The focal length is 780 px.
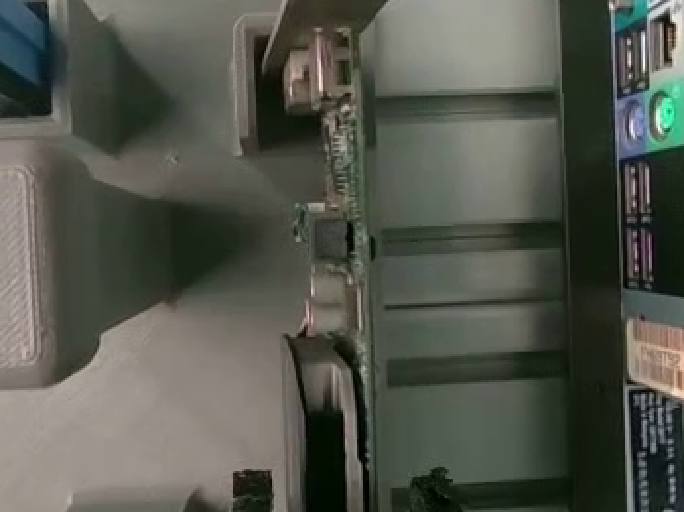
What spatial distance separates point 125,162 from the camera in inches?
8.88

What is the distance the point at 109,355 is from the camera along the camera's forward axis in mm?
226

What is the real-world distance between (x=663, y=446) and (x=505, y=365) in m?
0.049

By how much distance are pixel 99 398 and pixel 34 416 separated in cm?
2.0

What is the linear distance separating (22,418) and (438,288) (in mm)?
130

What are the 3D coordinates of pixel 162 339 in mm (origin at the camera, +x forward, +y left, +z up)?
(227, 53, -25)

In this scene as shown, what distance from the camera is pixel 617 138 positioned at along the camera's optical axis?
220 mm

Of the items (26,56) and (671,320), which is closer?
(26,56)

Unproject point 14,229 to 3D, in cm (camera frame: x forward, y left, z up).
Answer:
(8.6, 3.7, 0.3)

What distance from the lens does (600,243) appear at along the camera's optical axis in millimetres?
223

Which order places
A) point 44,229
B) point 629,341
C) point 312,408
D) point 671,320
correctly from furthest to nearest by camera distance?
point 629,341 → point 671,320 → point 312,408 → point 44,229

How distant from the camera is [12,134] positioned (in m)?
0.186

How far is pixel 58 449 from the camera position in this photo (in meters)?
0.225

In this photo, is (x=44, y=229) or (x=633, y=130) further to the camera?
(x=633, y=130)

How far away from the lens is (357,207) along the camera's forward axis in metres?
0.152

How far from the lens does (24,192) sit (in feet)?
0.282

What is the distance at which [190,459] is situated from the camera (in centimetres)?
22.9

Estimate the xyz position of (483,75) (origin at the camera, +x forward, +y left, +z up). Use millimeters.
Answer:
(237, -43, 55)

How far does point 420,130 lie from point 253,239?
2.37 inches

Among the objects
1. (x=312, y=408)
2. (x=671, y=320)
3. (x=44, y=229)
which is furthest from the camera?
(x=671, y=320)

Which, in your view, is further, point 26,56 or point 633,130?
point 633,130

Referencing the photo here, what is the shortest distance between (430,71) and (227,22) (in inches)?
2.46

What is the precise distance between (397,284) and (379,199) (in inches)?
1.03
